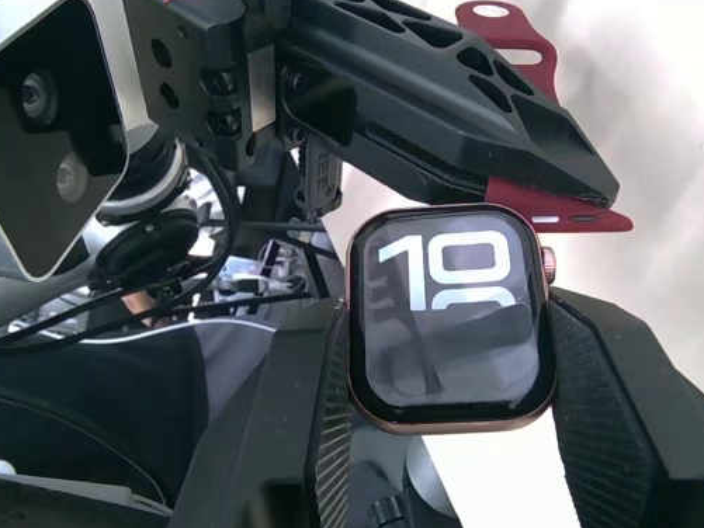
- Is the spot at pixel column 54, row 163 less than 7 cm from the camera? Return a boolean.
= false
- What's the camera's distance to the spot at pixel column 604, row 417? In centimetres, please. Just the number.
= 6.8
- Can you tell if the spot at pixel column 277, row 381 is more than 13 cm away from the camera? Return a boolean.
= false
